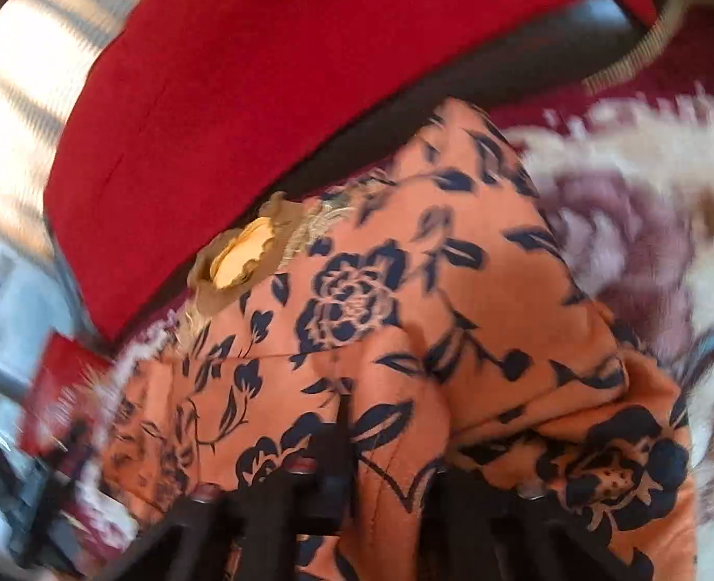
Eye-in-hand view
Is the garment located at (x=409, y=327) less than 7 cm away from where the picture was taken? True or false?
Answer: false
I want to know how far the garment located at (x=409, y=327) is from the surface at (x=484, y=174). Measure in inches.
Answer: About 3.6 in, straight-line.
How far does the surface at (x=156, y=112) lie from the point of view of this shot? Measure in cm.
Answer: I'd estimate 25.0 cm.
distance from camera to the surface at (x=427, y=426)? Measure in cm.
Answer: About 9.7 cm.
